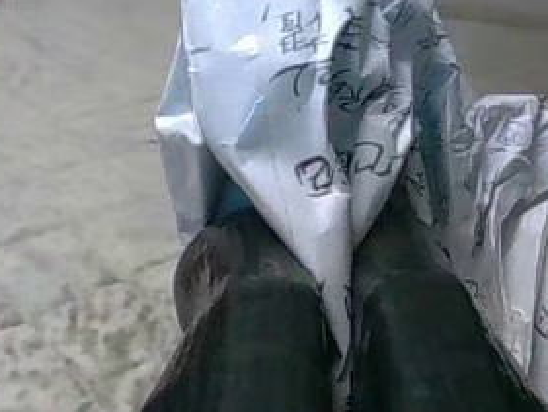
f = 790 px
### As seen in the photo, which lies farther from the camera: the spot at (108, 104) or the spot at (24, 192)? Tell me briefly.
the spot at (108, 104)

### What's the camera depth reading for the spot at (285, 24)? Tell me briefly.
Around 8.6 centimeters.

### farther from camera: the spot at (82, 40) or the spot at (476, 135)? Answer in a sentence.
The spot at (82, 40) is deeper.

